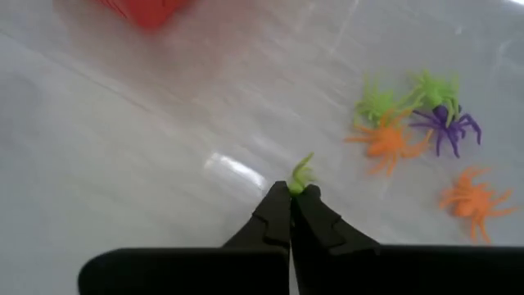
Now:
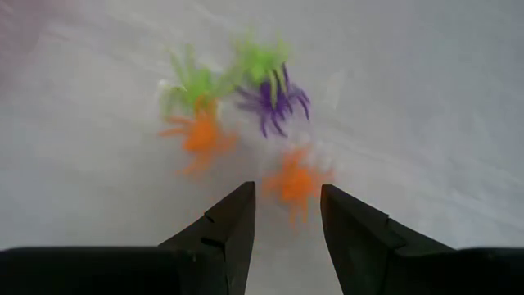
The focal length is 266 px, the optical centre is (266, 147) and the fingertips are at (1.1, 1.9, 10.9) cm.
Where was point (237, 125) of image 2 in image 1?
[412, 141]
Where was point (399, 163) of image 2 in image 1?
out of view
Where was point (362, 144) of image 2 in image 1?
out of view
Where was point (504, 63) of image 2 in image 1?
out of view
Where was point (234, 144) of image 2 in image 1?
[410, 157]
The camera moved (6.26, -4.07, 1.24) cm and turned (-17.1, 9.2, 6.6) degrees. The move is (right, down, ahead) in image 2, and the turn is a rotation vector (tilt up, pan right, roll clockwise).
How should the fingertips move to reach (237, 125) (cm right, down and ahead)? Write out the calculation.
Match in image 1: (412, 141)
Lens distortion: small
Corrected for the turn = (412, 141) rotated by (17.1, -9.2, -6.6) degrees = (361, 47)
Disparity in x = 361 - 237 = 124 px
Pixels from centre = 361 - 266 = 95 px
Depth = (focal length * move right - pixels from centre * move ahead) / disparity = (266 * 6.26 - 95 * 1.24) / 124 = (1665.16 - 117.8) / 124 = 1547.36 / 124 = 12.5 cm
Right of the camera = (x - centre x) * depth / focal length = (237 - 266) * 12.5 / 266 = -1.4 cm
Down from the camera = (y - centre y) * depth / focal length = (125 - 147) * 12.5 / 266 = -1.0 cm
From the fingertips = (right, down, depth) - fingertips = (-1.4, -1.0, 12.5) - (1.1, 1.9, 10.9) = (-2.5, -2.9, 1.6) cm
Between the fingers? no
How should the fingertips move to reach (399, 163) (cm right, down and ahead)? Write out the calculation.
Match in image 1: out of view, so can't triangulate
Depth by eye ~ 13.6 cm
Right of the camera = (x - centre x) * depth / focal length = (399 - 266) * 13.6 / 266 = 6.8 cm
Down from the camera = (y - centre y) * depth / focal length = (163 - 147) * 13.6 / 266 = 0.8 cm
From the fingertips = (right, down, depth) - fingertips = (6.8, 0.8, 13.6) - (1.1, 1.9, 10.9) = (5.7, -1.1, 2.7) cm
Between the fingers? no
